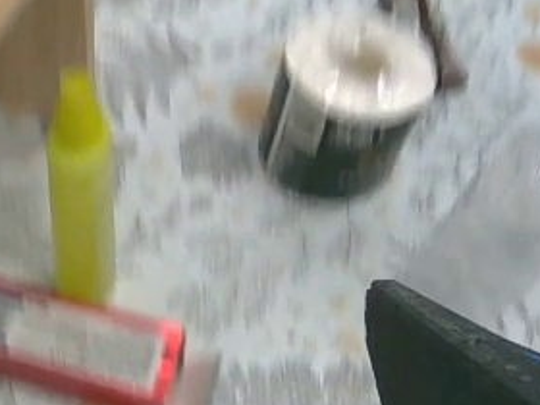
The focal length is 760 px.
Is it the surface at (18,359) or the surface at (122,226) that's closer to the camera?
The surface at (18,359).
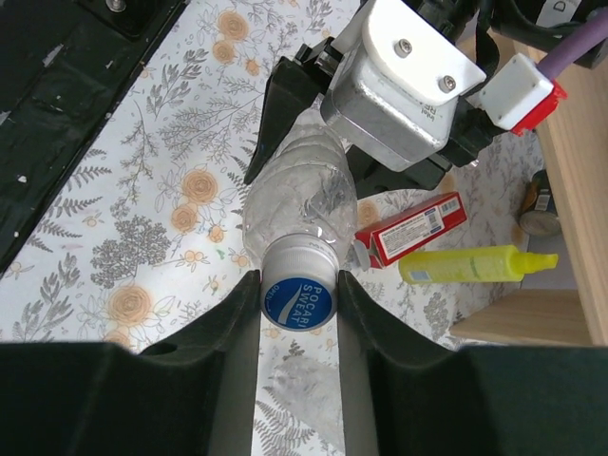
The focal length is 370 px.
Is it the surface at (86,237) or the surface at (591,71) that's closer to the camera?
The surface at (86,237).
